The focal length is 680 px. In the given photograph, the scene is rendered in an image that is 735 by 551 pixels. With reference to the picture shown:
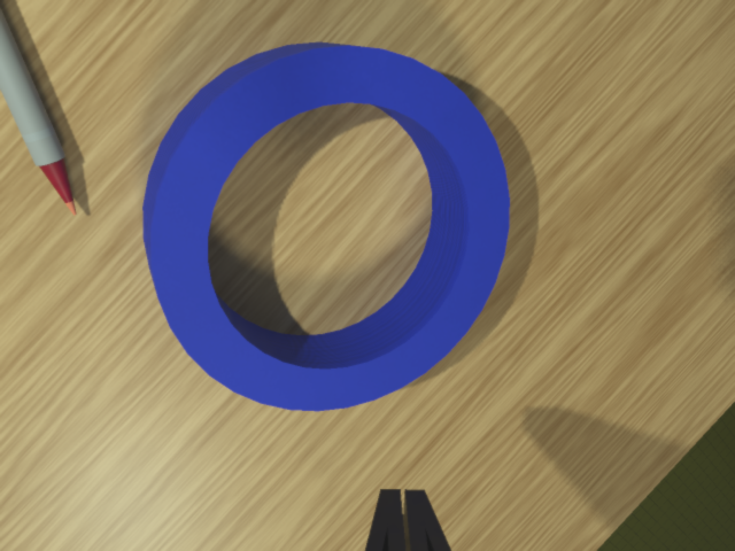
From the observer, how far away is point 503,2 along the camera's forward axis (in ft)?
0.680

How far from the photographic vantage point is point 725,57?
24.6 centimetres

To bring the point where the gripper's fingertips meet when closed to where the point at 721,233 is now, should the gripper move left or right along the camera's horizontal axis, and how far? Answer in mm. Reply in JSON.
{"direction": "right", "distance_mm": 135}

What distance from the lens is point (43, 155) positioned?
16.8cm

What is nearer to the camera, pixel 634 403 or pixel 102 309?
pixel 102 309

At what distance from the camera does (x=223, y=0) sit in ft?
0.584

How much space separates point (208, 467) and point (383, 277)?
0.084 m

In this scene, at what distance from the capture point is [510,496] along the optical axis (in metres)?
0.281

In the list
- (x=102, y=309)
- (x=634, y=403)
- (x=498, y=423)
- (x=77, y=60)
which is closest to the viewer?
(x=77, y=60)

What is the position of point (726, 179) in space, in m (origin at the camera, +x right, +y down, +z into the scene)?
(0.140, -0.037, 0.266)

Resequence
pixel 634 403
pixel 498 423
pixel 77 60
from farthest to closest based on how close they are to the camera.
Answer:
pixel 634 403
pixel 498 423
pixel 77 60

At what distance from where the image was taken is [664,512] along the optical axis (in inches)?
66.94

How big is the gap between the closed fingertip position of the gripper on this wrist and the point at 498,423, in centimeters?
12.5

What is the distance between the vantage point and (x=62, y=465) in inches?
8.05

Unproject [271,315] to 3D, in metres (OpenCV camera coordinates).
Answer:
(-0.030, 0.012, 0.213)

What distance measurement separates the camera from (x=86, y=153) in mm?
178

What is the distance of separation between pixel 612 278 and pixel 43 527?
0.214 meters

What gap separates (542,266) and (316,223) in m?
0.089

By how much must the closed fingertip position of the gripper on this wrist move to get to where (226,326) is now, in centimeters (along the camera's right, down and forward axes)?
(-4.5, -3.6, 3.5)

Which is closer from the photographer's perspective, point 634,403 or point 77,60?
point 77,60

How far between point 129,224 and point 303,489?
112 mm

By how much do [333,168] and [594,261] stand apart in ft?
0.363

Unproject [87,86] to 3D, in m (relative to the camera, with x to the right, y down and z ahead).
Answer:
(-0.071, -0.048, 0.173)

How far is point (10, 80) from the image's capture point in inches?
6.29

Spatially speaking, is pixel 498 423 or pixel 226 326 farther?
pixel 498 423

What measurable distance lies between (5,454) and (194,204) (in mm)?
96
